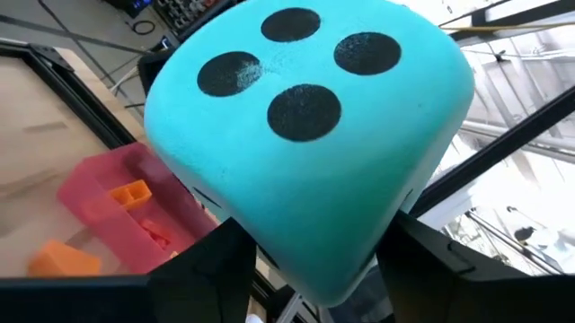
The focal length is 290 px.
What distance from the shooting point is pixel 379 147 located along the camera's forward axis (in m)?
0.076

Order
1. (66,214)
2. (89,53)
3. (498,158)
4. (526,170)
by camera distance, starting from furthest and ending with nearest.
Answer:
(526,170) > (89,53) > (498,158) > (66,214)

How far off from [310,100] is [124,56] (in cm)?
380.5

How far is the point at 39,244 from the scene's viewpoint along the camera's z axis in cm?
35.0

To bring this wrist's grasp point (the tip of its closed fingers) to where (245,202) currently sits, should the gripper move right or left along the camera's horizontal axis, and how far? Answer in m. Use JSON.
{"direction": "left", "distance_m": 0.022}

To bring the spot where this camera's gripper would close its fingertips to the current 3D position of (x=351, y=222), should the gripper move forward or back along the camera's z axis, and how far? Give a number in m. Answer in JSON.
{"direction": "back", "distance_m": 0.036}

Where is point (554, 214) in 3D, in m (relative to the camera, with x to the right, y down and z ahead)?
(3.120, 0.598, 3.392)

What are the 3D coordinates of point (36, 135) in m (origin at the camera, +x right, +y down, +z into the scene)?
(-0.397, -0.044, 0.450)

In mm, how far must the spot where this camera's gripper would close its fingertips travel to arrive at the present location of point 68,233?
426

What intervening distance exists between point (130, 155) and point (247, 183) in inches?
22.15

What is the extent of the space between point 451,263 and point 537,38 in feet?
10.639

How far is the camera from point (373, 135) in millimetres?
78

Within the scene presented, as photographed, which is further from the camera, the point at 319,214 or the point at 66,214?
the point at 66,214

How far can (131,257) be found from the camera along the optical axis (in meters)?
0.428

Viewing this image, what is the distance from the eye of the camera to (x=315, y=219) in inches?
2.91

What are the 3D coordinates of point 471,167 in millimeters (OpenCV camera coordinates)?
(388, 7, 618)

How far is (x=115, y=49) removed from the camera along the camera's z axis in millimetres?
3117

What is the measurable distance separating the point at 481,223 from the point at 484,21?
3.500 m

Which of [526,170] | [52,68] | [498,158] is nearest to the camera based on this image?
[52,68]

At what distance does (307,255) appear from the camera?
7.5cm

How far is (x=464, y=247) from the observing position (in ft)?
0.229

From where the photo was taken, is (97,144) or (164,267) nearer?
(164,267)

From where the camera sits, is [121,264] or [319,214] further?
[121,264]

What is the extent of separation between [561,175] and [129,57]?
16.171 ft

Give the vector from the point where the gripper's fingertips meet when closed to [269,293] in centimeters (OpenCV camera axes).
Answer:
(-6.2, 30.2, 60.8)

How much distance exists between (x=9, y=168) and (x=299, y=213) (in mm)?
483

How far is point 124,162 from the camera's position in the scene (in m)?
0.556
